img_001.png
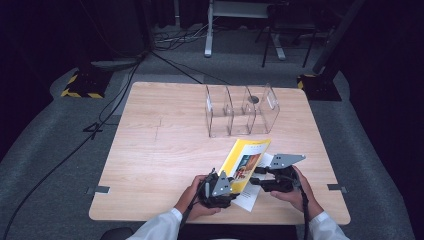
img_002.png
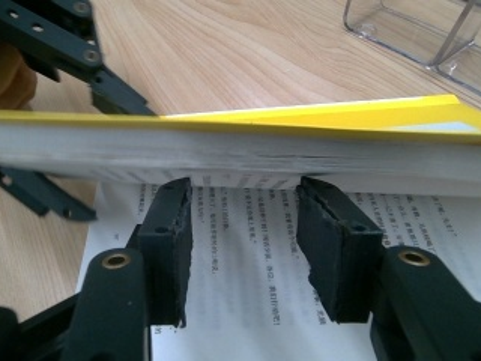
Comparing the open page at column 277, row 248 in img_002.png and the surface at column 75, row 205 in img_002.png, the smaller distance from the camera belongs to the surface at column 75, row 205 in img_002.png.
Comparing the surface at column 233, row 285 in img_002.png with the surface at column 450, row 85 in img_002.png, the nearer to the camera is the surface at column 233, row 285 in img_002.png.
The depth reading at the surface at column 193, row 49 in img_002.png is 266 mm.
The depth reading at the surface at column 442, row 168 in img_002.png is 124 mm.
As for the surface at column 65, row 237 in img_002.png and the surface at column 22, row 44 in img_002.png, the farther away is the surface at column 65, row 237 in img_002.png.
